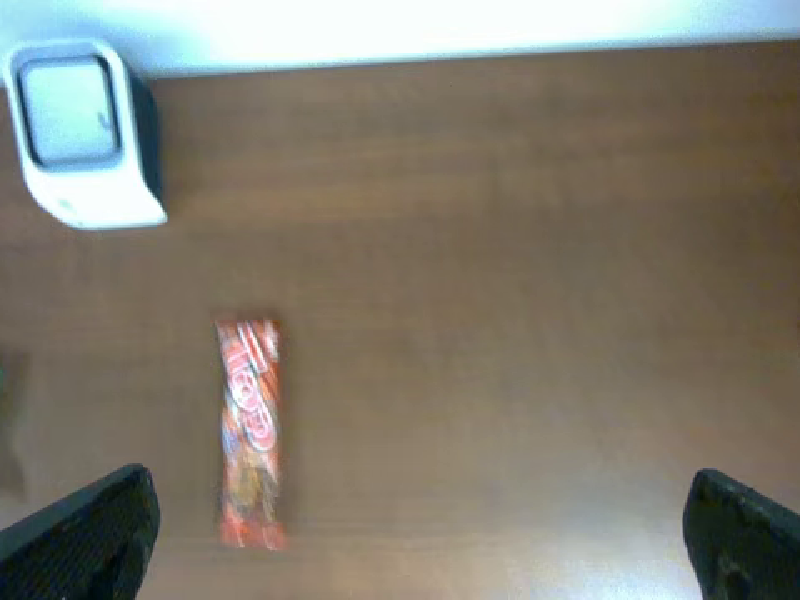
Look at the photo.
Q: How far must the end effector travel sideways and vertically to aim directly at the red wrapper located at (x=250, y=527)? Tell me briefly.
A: Shift it 14 cm to the left and 28 cm down.
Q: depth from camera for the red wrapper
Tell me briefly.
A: Close to 43 cm.
